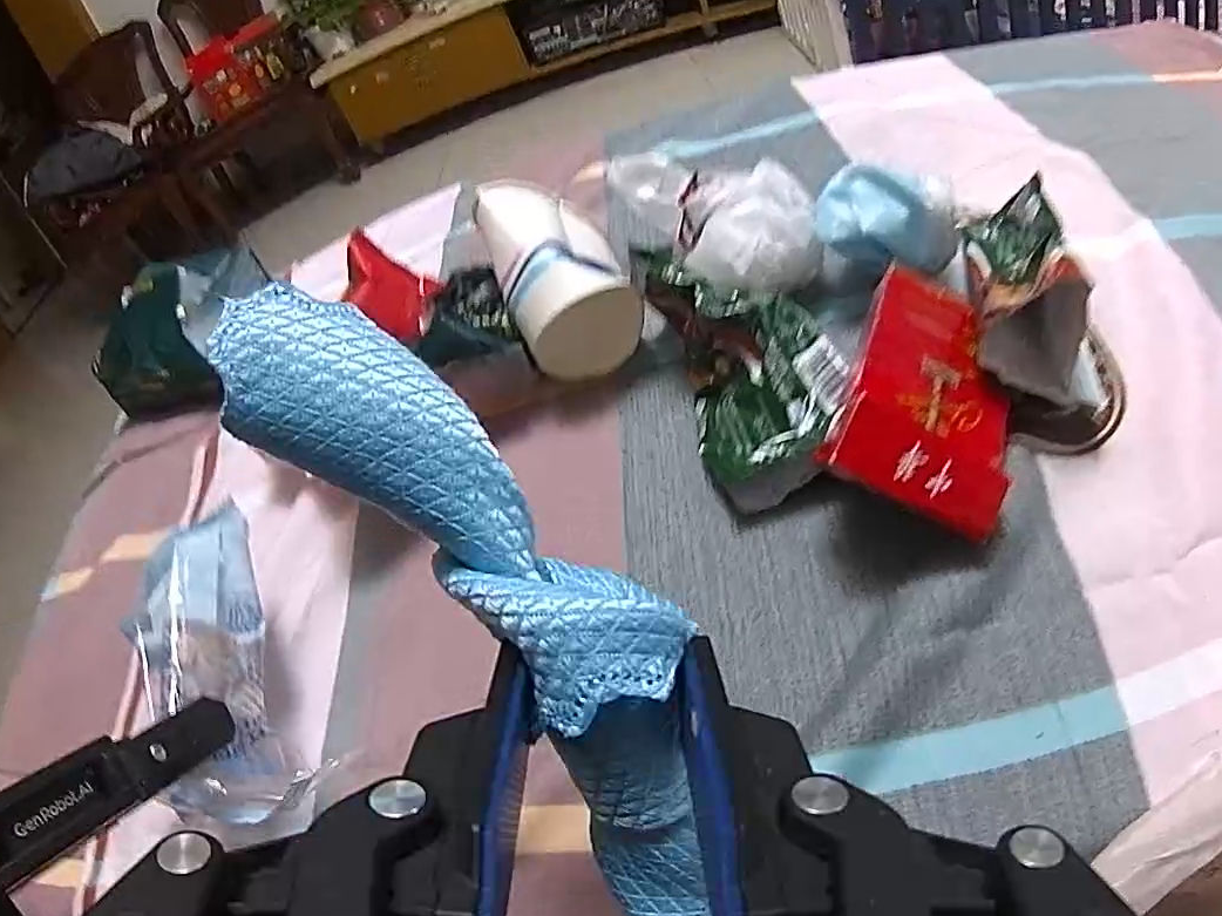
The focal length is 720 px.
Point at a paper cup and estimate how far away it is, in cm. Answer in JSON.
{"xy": [572, 302], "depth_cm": 29.3}
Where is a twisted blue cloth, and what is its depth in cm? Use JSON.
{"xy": [325, 392], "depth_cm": 10.5}
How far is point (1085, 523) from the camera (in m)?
0.206
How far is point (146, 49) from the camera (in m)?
2.061
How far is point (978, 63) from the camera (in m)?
0.444
